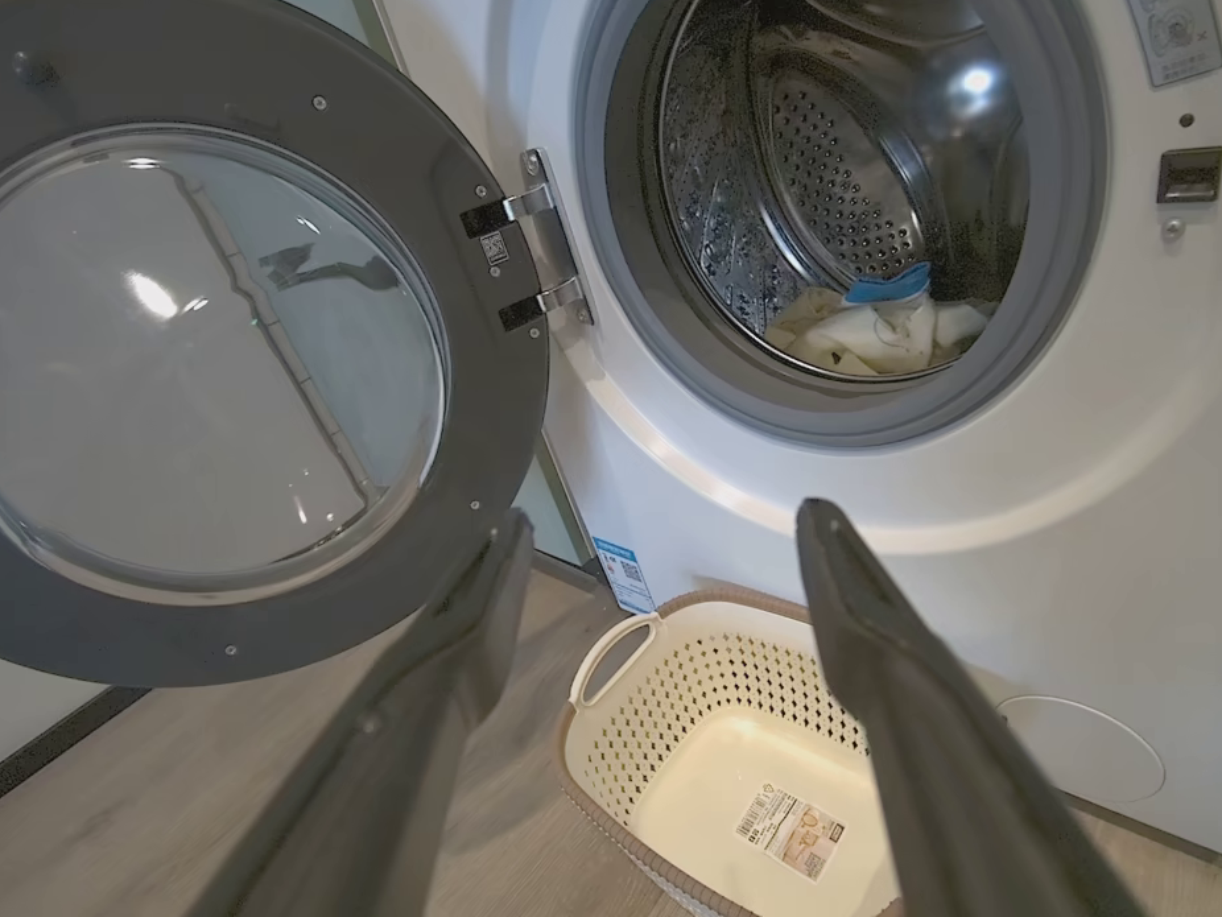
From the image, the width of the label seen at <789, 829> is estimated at 5.1 centimetres.
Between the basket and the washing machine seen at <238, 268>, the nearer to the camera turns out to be the washing machine.
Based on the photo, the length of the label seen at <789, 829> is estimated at 7.8 centimetres.
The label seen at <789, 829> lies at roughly 53.7 centimetres from the camera.
